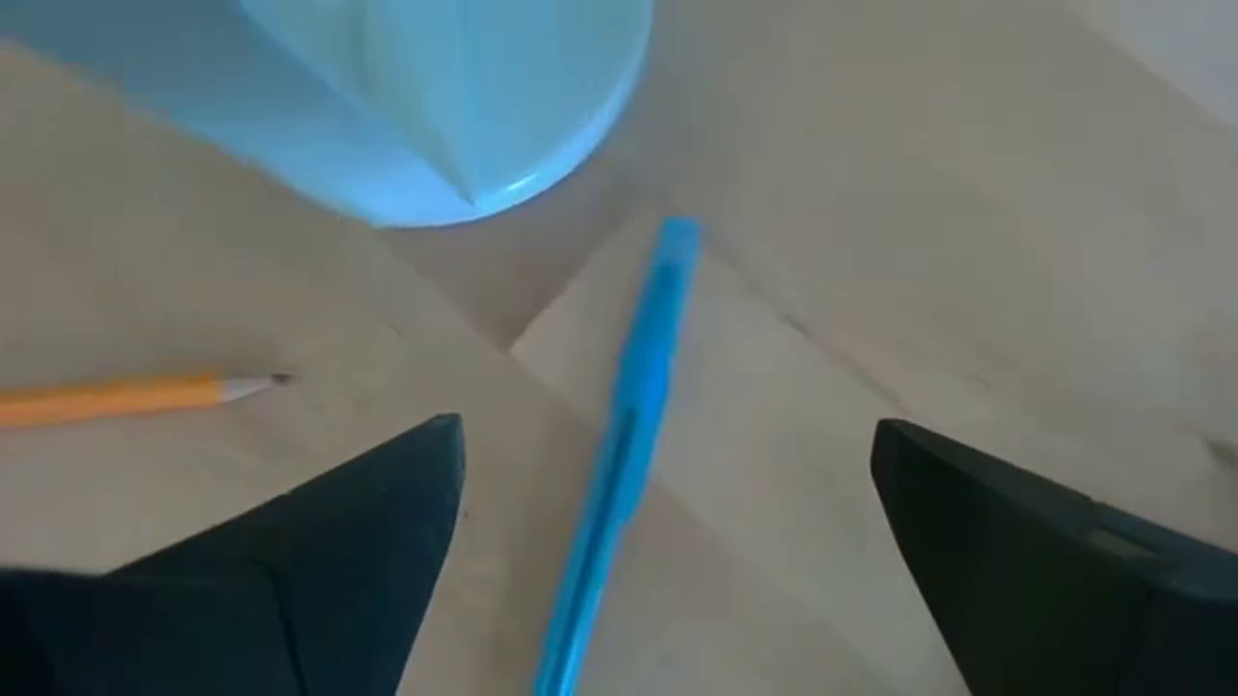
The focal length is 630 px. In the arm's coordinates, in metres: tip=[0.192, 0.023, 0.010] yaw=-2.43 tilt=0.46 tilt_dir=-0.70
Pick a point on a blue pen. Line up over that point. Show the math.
Blue pen: pixel (618, 455)
Going straight down, the gripper lands at: (678, 442)
Offset right in the picture ~ -0.014 m
Offset up in the picture ~ -0.002 m
Picture right, in the arm's axes = (cos(yaw), sin(yaw)) = (cos(-2.43), sin(-2.43)) = (-0.757, -0.653)
Picture up, in the arm's axes = (-sin(yaw), cos(yaw)) = (0.653, -0.757)
Move = offset right * picture right + offset up * picture up = -0.014 * (-0.757, -0.653) + (-0.002) * (0.653, -0.757) = (0.009, 0.011) m
New position = tip + move = (0.192, 0.023) + (0.009, 0.011) = (0.201, 0.034) m
Distance to move = sqrt(0.009**2 + 0.011**2) = 0.014 m
Lined up before moving (within 0.02 m)? 0.014 < 0.02, so yes
